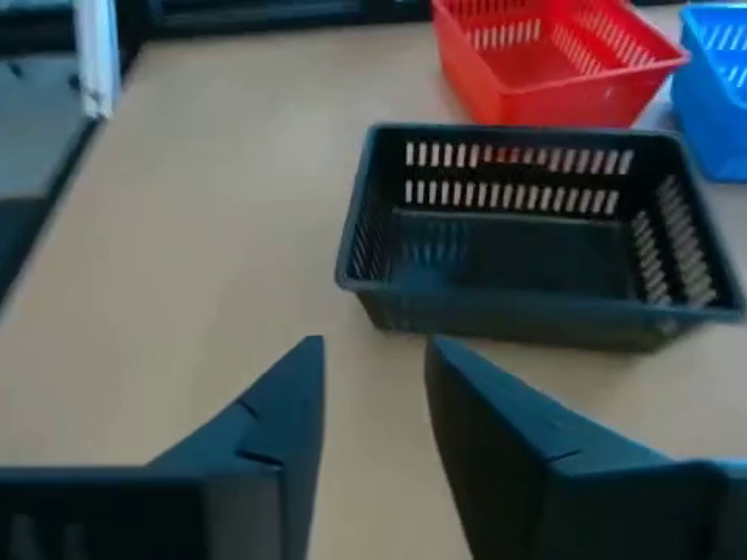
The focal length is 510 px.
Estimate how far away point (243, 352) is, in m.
0.266
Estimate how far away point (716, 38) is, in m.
0.362
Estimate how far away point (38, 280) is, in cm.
31.2
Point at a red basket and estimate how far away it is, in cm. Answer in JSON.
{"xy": [551, 61], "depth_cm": 40.6}
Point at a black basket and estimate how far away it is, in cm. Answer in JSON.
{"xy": [531, 234], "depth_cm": 28.9}
